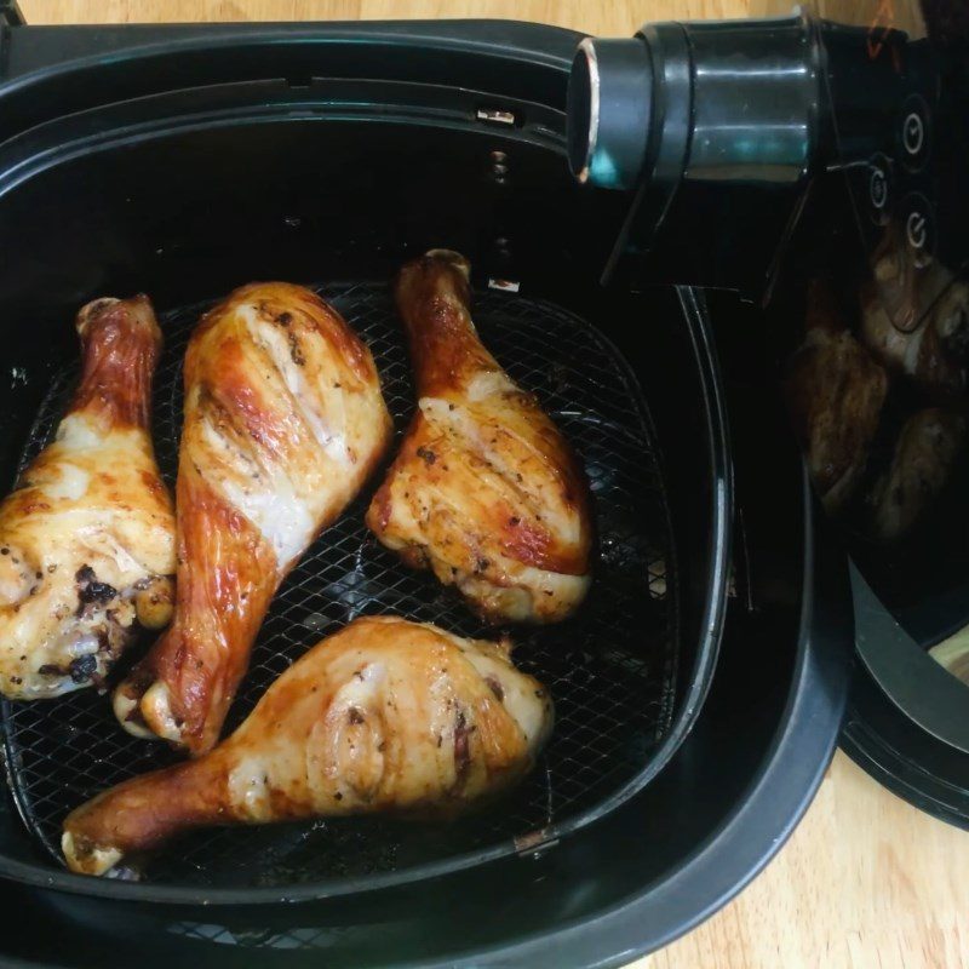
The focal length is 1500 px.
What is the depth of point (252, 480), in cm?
42.7
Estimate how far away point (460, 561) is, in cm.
42.4
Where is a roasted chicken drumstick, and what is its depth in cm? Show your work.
Location: (342, 744)
Edge pixels: (66, 831), (534, 682)
Span in the image = √((534 - 66)² + (831 - 682)²) = 491 px
Actual span ≈ 13.0 cm
Depth = focal length × actual span / span in the image = 1500 × 13.0 / 491 = 39.7 cm
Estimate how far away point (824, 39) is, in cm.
31.9
